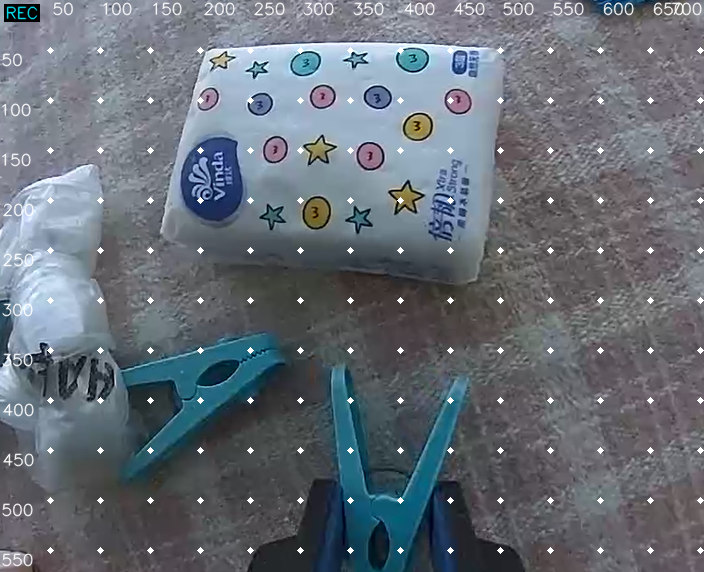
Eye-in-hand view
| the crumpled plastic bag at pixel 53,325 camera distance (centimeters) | 12.7 |
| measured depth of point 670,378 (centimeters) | 11.8 |
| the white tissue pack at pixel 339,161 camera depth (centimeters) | 11.9 |
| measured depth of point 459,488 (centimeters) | 11.0 |
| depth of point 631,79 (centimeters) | 13.7 |
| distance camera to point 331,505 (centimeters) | 10.5 |
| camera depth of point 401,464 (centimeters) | 12.6 |
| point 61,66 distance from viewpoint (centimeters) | 17.9 |
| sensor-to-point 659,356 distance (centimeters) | 12.0 |
